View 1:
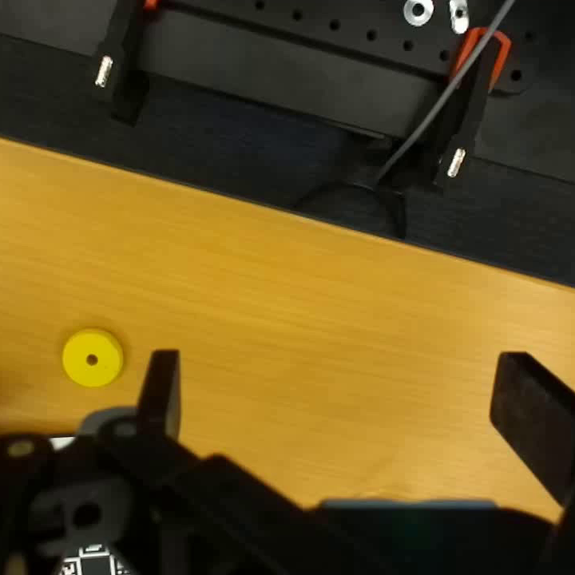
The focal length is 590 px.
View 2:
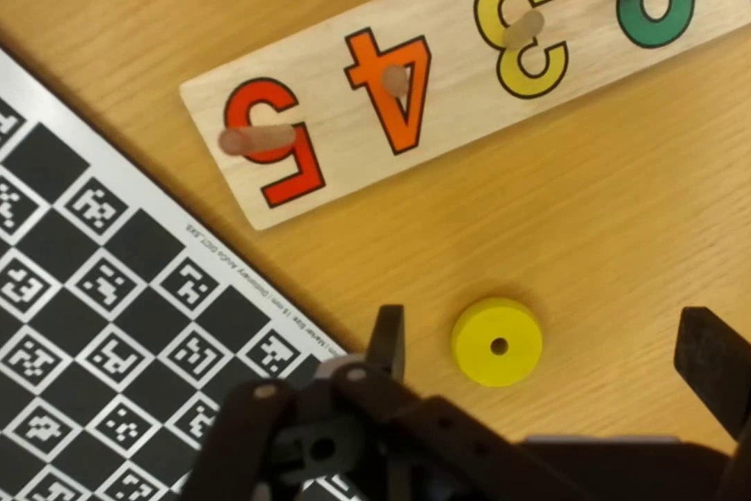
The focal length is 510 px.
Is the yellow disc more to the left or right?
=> Right.
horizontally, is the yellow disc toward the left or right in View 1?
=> Left.
